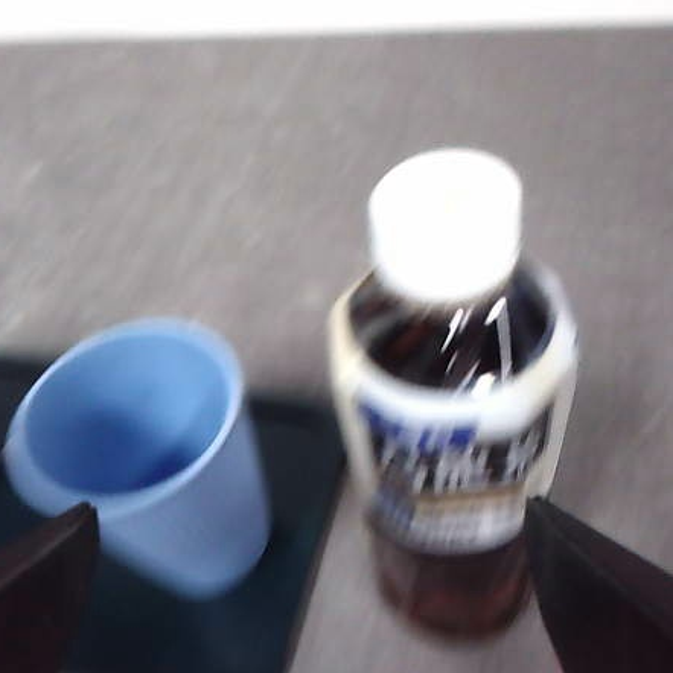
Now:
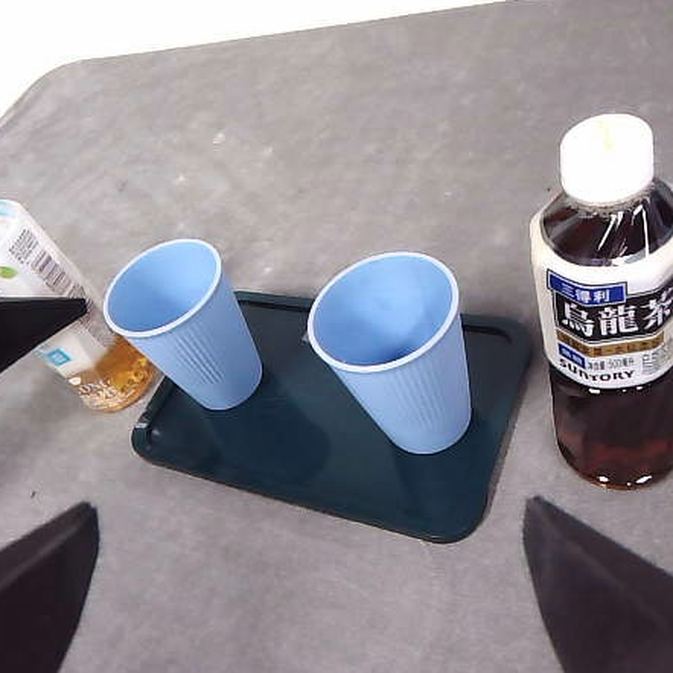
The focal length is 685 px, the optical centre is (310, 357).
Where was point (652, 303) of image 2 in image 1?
[512, 452]
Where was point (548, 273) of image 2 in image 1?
[361, 391]
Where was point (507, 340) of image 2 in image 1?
[316, 434]
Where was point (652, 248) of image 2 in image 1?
[513, 369]
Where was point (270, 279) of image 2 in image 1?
[18, 331]
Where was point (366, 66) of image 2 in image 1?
[164, 83]
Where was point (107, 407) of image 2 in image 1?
out of view
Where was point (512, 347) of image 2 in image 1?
[322, 443]
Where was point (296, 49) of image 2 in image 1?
[82, 56]
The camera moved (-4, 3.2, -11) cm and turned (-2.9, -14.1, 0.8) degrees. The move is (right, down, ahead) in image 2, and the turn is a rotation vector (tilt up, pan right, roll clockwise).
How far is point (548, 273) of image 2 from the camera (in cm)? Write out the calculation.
Match in image 1: (361, 391)
Lens distortion: small
With the camera's turn undone = (361, 391) rotated by (2.9, 14.1, -0.8) degrees = (537, 355)
Disparity in y = 355 - 273 = 82 px
Pixels from centre = 355 - 357 = -2 px
Depth = (focal length * move down - pixels from centre * move ahead) / disparity = (685 * 3.2 - (-2) * (-11)) / 82 = (2192 - 22) / 82 = 2170 / 82 = 26.5 cm
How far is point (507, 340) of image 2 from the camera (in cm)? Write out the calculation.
Match in image 1: (316, 434)
Lens distortion: small
With the camera's turn undone = (316, 434) rotated by (2.9, 14.1, -0.8) degrees = (489, 400)
Disparity in y = 400 - 340 = 60 px
Pixels from centre = 400 - 357 = 43 px
Depth = (focal length * move down - pixels from centre * move ahead) / disparity = (685 * 3.2 - 43 * (-11)) / 60 = (2192 - (-473)) / 60 = 2665 / 60 = 44.4 cm
